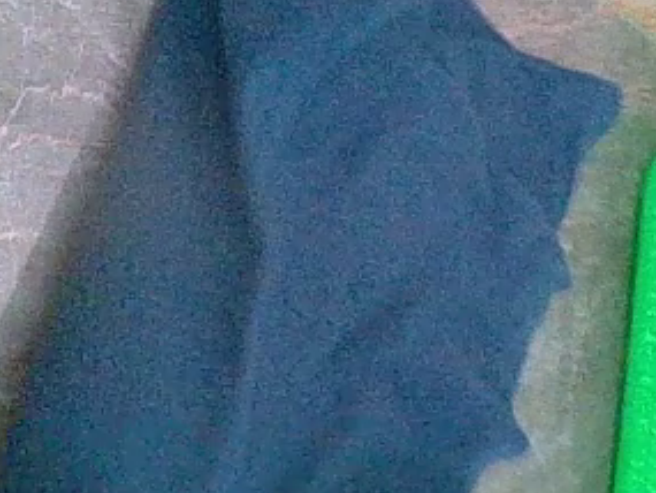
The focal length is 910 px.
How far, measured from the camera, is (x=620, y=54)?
433 mm

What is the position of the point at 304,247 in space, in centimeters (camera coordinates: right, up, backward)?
(-0.6, 0.0, -28.0)

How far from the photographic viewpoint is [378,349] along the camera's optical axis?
31.0 centimetres

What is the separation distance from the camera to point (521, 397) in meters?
0.40

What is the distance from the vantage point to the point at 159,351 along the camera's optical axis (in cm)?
25.4

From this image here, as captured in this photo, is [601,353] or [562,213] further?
[601,353]

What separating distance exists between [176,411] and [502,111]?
0.17 m

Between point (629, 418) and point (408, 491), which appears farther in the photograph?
point (629, 418)

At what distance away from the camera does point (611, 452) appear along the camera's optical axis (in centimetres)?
46.3

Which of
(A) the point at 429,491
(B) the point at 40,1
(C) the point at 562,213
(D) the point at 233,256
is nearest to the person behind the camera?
(B) the point at 40,1

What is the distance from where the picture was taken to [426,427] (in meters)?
0.33

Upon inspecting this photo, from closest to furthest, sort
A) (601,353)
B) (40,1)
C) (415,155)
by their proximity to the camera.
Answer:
(40,1)
(415,155)
(601,353)

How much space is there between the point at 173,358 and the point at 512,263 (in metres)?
0.16

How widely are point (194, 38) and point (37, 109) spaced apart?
0.04 meters

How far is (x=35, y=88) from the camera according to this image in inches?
9.47

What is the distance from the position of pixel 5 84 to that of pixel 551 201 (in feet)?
0.72

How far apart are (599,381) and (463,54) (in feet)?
0.67

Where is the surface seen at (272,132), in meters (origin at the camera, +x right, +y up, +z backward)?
(-0.015, 0.032, -0.262)

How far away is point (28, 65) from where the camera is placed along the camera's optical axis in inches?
9.40

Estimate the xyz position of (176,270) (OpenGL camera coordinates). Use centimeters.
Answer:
(-4.0, -0.7, -25.5)

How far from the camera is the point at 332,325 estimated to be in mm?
292

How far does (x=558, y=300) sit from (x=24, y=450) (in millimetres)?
256

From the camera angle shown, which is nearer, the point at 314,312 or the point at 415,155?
the point at 314,312
